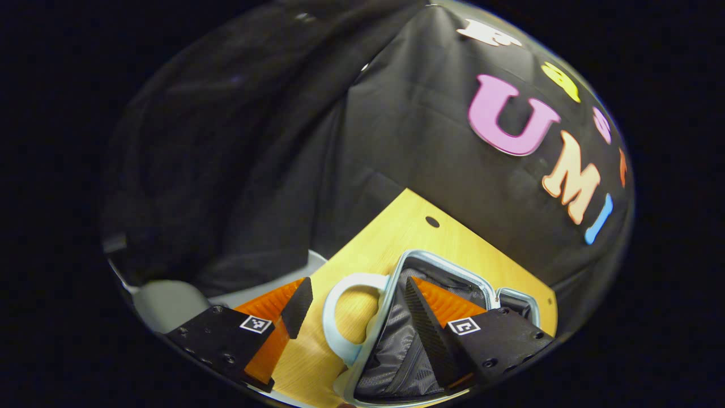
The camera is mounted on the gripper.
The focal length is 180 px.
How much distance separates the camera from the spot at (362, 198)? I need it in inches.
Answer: 29.1 in
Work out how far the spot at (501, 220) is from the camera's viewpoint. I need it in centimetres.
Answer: 53.4 cm
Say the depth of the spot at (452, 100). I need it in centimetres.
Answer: 46.8 cm
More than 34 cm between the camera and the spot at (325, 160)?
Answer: yep
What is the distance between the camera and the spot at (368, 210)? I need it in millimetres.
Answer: 761 mm
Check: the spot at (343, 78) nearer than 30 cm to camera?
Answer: nope
